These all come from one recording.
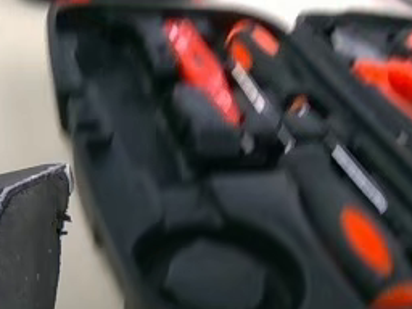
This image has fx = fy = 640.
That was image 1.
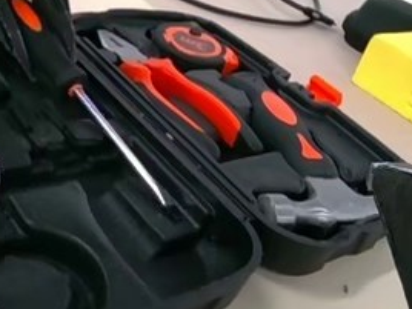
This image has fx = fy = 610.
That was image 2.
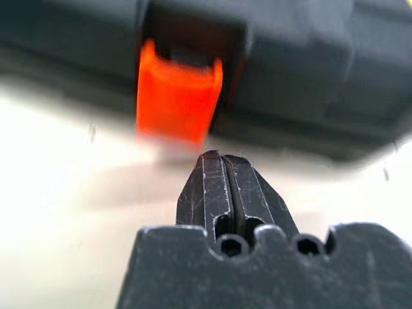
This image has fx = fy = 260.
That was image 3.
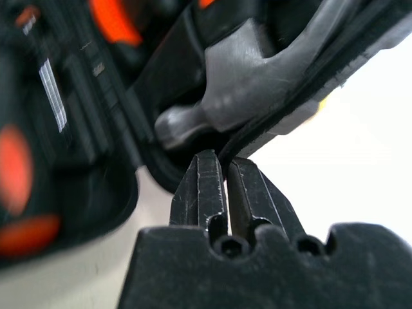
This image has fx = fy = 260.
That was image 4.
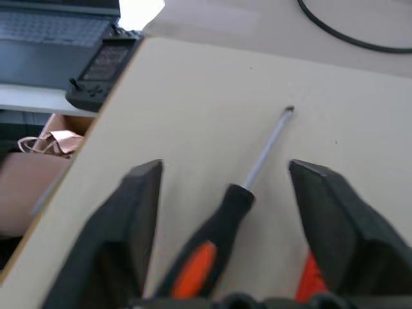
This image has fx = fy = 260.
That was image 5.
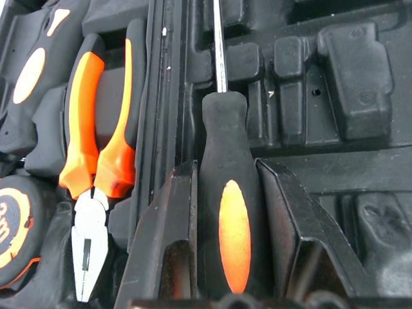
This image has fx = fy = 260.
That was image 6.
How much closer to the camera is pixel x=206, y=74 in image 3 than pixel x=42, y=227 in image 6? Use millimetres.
37 mm
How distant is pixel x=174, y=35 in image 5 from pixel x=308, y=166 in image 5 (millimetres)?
approximately 206 mm
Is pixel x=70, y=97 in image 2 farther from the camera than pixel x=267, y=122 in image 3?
yes
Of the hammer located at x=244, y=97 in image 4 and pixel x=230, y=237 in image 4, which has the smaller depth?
pixel x=230, y=237 in image 4
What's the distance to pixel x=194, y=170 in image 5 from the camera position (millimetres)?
approximately 153 mm
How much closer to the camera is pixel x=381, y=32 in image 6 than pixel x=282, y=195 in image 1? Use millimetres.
141 mm
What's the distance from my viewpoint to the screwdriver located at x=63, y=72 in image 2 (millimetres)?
approximately 330 mm
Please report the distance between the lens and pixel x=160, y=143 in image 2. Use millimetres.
approximately 319 mm
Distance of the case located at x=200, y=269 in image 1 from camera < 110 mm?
no
